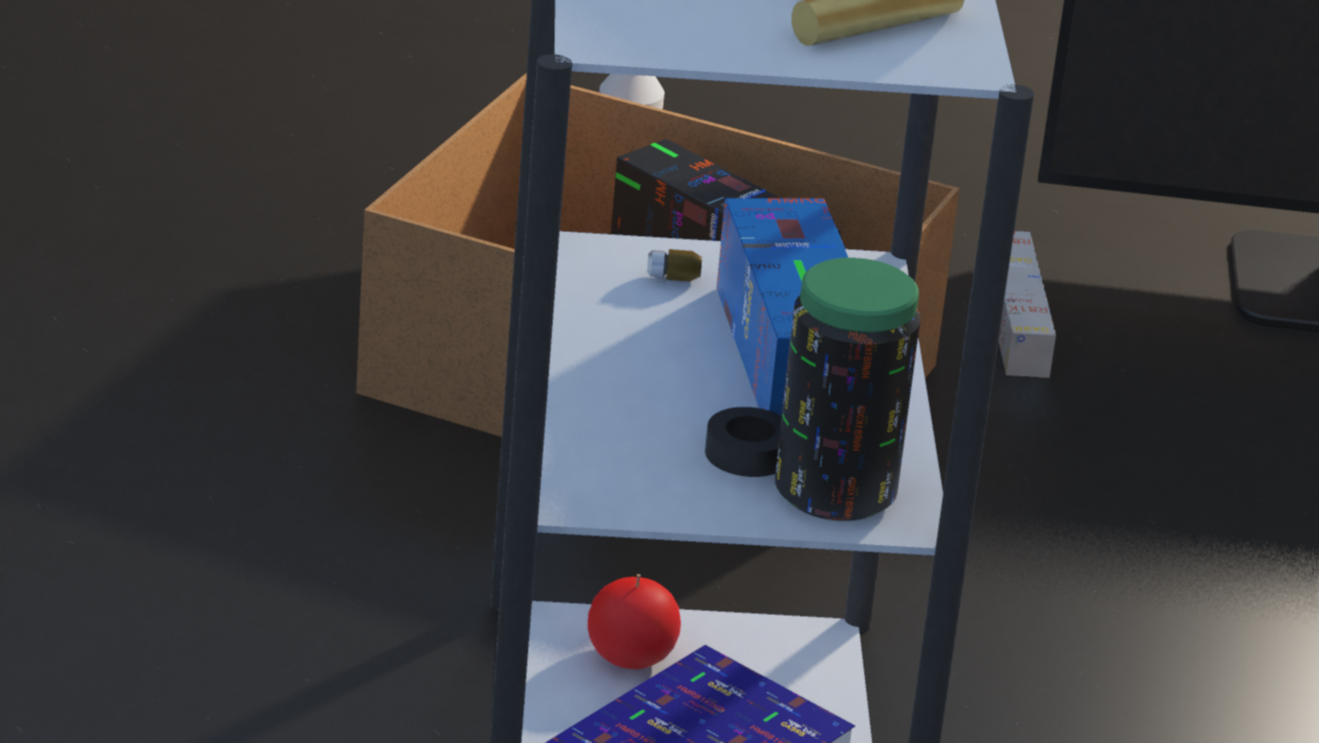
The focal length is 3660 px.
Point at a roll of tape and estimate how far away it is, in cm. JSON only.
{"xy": [743, 441], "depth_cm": 232.6}
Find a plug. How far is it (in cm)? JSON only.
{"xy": [675, 265], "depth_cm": 253.1}
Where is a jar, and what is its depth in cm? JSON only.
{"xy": [848, 388], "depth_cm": 223.4}
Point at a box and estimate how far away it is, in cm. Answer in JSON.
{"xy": [1026, 315], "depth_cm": 312.3}
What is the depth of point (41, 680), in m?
2.621
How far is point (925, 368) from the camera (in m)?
3.095
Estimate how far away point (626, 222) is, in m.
3.066
